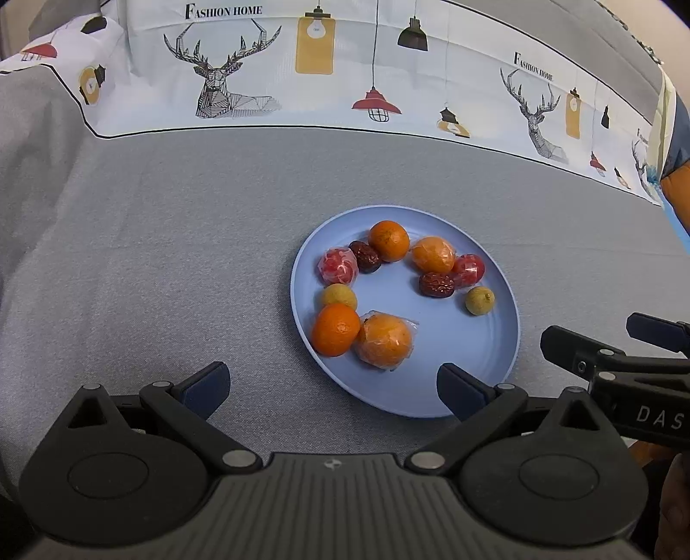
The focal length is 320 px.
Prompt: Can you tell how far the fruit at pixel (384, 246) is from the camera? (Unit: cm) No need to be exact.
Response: About 28cm.

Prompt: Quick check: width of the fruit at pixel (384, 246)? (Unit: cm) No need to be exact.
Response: About 3cm.

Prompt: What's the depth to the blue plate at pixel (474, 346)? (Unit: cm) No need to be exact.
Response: About 26cm.

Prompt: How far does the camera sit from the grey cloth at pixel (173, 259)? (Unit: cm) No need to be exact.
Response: About 27cm.

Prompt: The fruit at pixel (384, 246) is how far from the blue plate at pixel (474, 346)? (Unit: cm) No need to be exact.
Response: About 12cm.

